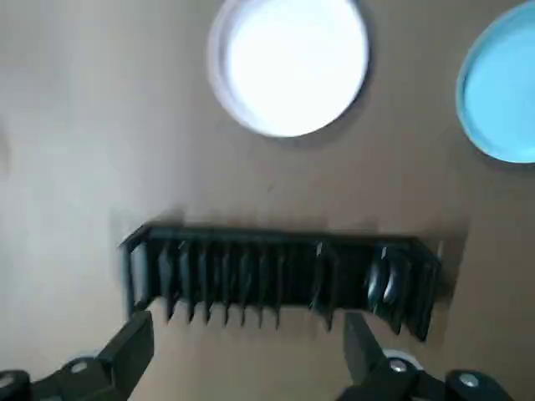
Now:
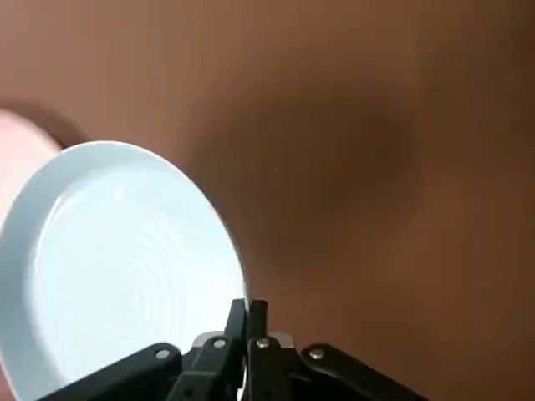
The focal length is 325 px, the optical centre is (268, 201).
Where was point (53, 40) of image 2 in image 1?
out of view
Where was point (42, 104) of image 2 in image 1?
out of view
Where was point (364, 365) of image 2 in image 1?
on the gripper
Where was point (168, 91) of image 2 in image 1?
out of view
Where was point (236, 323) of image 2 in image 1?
on the gripper
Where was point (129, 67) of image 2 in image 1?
out of view
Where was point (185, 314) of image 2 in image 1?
out of view
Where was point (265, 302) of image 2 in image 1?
on the gripper
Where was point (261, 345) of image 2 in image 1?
on the gripper
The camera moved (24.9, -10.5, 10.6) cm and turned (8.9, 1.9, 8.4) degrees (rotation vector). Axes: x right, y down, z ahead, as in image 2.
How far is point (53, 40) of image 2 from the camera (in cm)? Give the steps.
Match in image 1: out of view, so can't triangulate
Depth ~ 30.6 cm
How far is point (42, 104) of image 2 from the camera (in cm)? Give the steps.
Match in image 1: out of view, so can't triangulate
Depth ~ 31.3 cm
